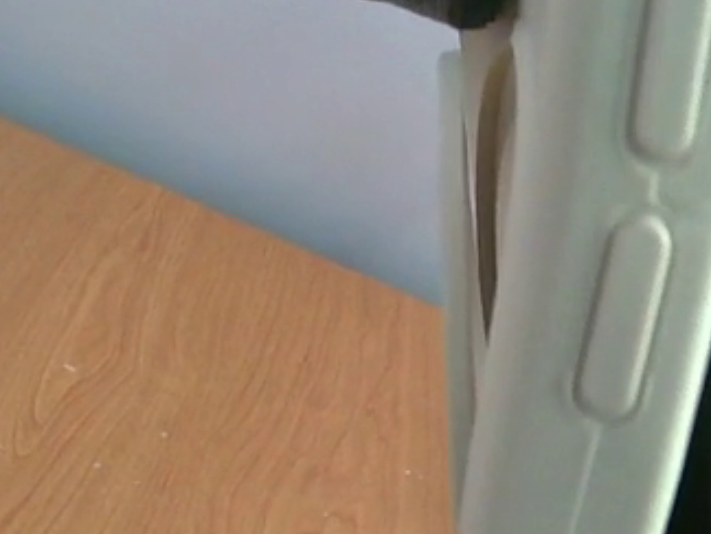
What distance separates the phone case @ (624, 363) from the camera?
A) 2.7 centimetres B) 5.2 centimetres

B)

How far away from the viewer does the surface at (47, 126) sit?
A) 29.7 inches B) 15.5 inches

A)

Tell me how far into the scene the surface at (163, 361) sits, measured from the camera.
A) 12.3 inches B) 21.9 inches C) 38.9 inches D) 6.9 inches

B)

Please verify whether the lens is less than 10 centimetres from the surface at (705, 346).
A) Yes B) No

A)

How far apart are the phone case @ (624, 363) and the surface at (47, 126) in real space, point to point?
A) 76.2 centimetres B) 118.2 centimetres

A)

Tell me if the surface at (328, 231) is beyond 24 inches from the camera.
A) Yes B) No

A)

